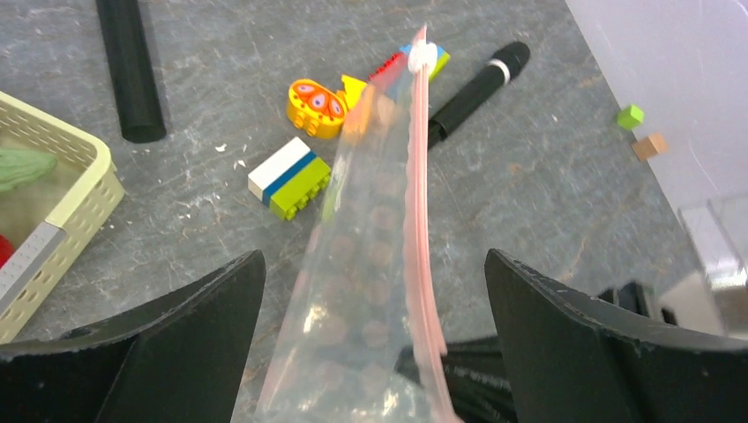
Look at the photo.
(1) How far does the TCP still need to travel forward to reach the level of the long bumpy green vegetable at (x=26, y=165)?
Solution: About 0.102 m along the axis.
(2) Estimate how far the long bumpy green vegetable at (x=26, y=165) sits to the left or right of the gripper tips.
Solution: My estimate is 0.228 m to the left.
